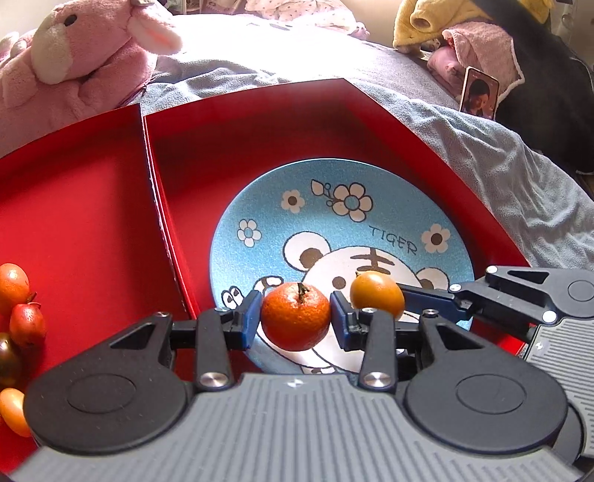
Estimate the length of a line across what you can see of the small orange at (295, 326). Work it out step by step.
Physical size: about 3.5 cm
Edges: (295, 282), (295, 351)
Size in pixels = 351 - 282 = 69 px
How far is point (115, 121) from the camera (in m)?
0.213
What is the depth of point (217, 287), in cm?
16.6
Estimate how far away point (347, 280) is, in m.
0.211
